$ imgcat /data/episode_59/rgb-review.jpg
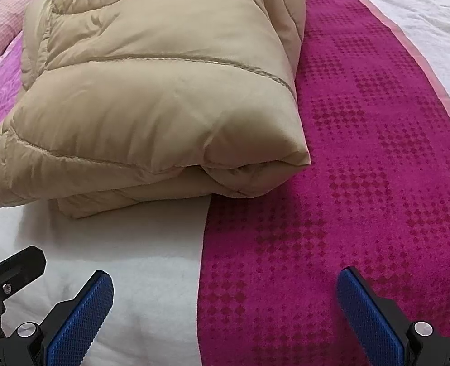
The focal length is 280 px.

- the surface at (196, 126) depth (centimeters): 9
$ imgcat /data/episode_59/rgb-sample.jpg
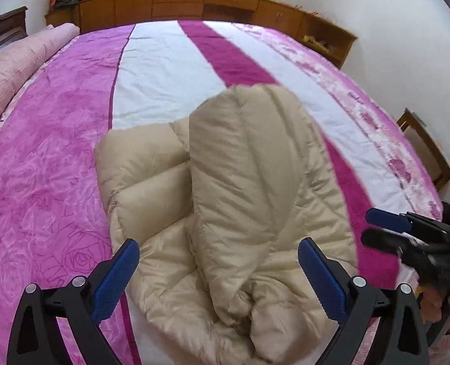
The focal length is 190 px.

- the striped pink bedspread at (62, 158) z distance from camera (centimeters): 26
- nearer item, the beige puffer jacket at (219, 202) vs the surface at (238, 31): beige puffer jacket at (219, 202)
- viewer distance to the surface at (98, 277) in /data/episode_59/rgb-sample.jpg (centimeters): 6
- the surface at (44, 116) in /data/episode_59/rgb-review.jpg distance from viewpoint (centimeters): 11
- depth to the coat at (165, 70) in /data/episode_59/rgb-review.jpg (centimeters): 10
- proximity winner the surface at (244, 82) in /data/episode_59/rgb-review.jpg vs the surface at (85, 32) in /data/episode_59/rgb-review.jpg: surface at (244, 82) in /data/episode_59/rgb-review.jpg
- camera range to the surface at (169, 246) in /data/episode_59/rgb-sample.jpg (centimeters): 14
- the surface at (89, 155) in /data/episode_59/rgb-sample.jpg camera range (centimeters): 28
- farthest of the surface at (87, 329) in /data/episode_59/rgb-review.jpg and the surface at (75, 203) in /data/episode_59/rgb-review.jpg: surface at (75, 203) in /data/episode_59/rgb-review.jpg
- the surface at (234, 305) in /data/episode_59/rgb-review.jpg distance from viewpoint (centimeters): 13
